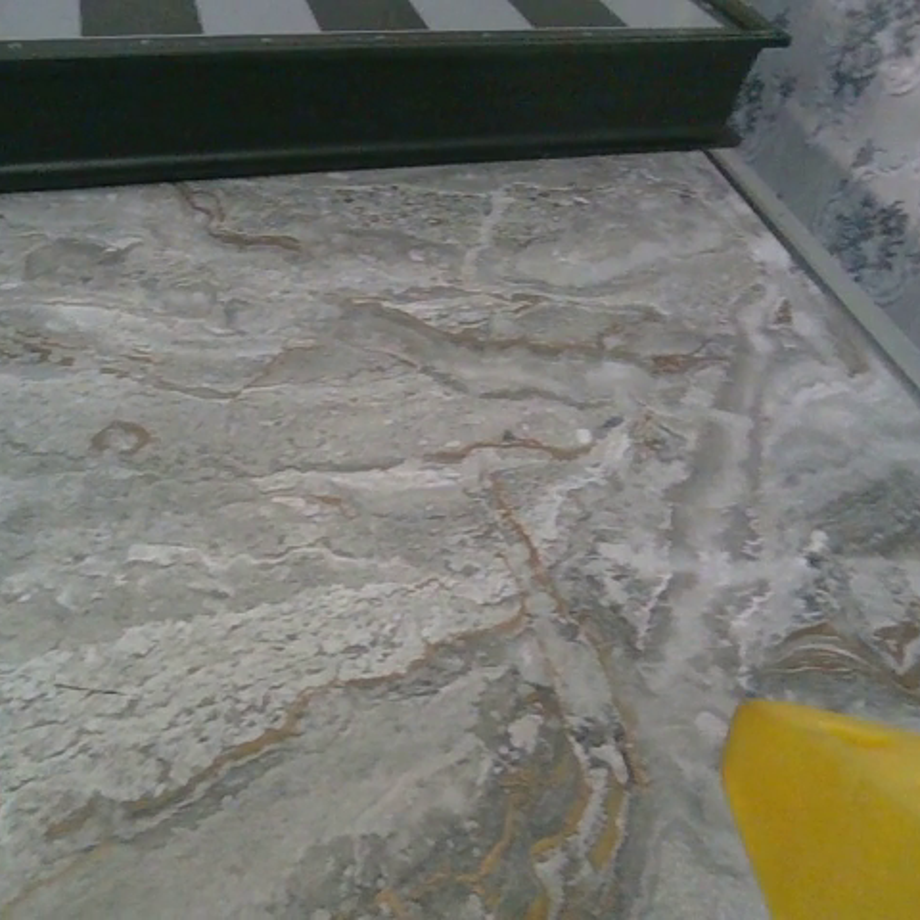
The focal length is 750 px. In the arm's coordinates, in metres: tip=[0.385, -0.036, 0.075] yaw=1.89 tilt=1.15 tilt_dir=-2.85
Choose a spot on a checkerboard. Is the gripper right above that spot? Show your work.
Checkerboard: pixel (253, 115)
Going straight down, the gripper lands at: (338, 858)
Error right in the picture ~ -0.031 m
Error up in the picture ~ 0.225 m
Picture right, in the arm's axes = (cos(yaw), sin(yaw)) = (cos(1.89), sin(1.89)) = (-0.314, 0.949)
Picture up, in the arm's axes = (-sin(yaw), cos(yaw)) = (-0.949, -0.314)
Move = error right * picture right + error up * picture up = -0.031 * (-0.314, 0.949) + 0.225 * (-0.949, -0.314) = (-0.204, -0.100) m
Goal = tip + move = (0.385, -0.036) + (-0.204, -0.100) = (0.181, -0.136) m
Distance to move = sqrt((-0.204)**2 + (-0.100)**2) = 0.227 m
Lined up (within 0.02 m)? 0.227 >= 0.02, so no
